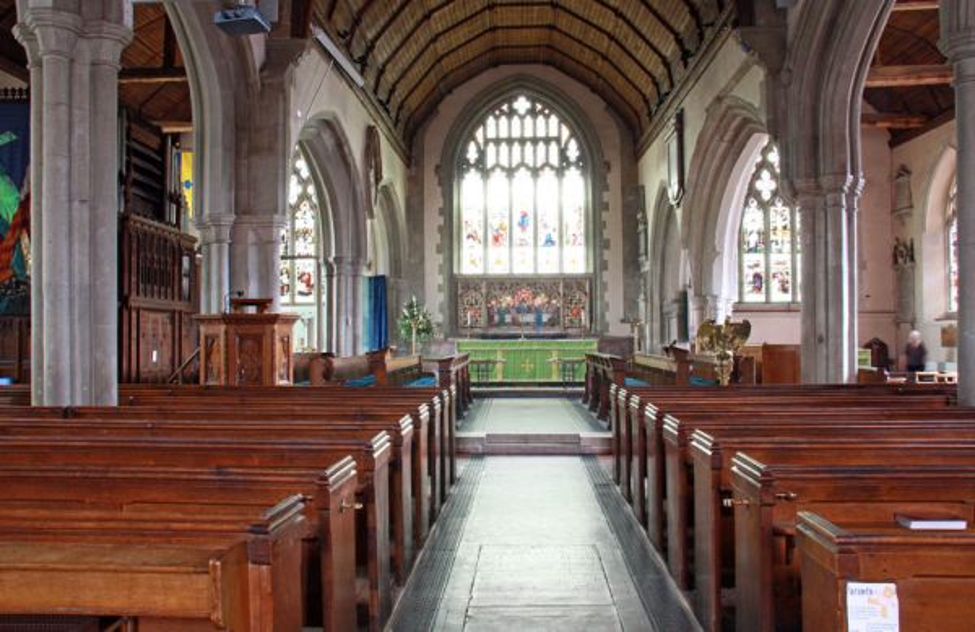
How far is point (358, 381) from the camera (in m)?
9.23
